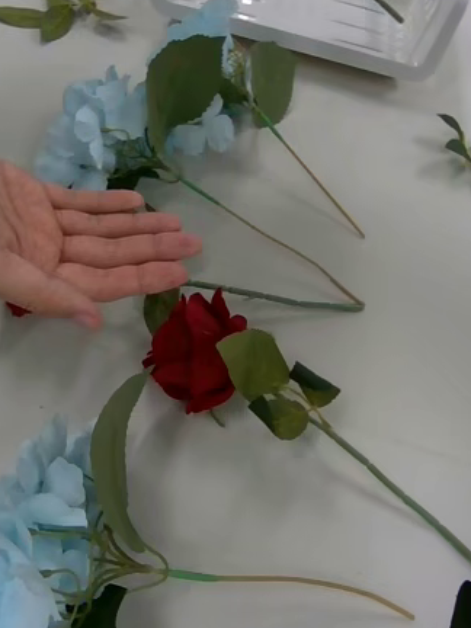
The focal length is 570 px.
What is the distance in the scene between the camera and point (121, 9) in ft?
2.400

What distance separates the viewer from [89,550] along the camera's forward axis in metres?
0.305

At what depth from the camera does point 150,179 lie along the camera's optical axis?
56.4 centimetres

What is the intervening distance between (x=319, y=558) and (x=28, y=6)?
706 millimetres

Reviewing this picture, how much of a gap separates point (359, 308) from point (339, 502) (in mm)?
180

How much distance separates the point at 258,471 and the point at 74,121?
30.3cm

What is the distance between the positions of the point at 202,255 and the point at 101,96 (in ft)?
0.524

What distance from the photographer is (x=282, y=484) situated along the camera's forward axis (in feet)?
1.360

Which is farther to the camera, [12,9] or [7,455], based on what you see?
[12,9]

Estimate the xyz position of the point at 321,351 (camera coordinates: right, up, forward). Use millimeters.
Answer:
(72, -32, 489)

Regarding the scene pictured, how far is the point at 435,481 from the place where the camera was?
0.441 metres

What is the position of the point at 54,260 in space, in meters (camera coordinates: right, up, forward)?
(-0.111, 0.032, 0.342)

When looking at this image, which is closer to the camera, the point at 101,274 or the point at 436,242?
the point at 101,274

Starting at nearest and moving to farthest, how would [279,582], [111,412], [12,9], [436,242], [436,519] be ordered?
[111,412] < [279,582] < [436,519] < [436,242] < [12,9]

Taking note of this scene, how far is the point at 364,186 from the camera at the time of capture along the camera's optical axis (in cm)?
62.3

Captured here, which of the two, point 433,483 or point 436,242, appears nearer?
point 433,483

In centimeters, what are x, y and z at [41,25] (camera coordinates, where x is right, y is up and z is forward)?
(-23.4, 34.9, 67.2)

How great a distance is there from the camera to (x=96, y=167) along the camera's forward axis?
0.468 metres

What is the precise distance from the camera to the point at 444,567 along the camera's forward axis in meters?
0.405

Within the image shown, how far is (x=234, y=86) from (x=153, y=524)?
42.5 centimetres

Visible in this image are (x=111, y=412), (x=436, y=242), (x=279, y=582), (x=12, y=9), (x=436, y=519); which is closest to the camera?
(x=111, y=412)

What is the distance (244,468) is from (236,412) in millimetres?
45

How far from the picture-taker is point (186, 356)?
39.4cm
